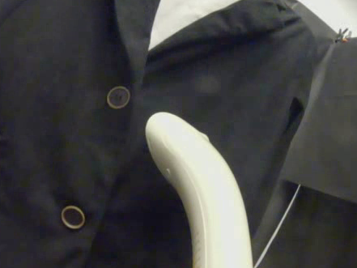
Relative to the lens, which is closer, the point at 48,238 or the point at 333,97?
the point at 48,238

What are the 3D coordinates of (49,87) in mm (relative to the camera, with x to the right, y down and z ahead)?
(-113, -49, 201)

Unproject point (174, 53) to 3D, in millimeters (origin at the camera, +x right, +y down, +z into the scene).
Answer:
(-7, -92, 247)

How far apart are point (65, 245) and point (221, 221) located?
0.498ft

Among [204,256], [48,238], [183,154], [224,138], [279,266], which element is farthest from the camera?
[279,266]

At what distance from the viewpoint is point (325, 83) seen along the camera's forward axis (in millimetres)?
872

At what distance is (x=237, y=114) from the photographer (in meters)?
0.266

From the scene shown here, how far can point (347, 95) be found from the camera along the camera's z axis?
73.9 centimetres

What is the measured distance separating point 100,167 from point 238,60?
0.189 meters

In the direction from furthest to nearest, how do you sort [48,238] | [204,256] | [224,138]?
[224,138] > [48,238] > [204,256]

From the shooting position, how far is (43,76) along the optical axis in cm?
20.0

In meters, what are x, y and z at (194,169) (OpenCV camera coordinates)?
(0.009, 0.023, 0.147)

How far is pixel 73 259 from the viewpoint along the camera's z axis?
0.192 m

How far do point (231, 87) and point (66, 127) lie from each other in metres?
0.167

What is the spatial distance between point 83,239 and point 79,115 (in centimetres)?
11.8

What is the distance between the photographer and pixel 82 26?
215mm

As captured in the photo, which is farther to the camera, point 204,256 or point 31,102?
point 31,102

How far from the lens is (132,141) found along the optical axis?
0.719 ft

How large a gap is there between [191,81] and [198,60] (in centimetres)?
2.7

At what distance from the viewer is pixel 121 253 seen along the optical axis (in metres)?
0.216

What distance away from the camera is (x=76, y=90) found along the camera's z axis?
209 mm

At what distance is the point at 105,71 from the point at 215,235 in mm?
177

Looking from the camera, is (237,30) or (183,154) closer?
(183,154)
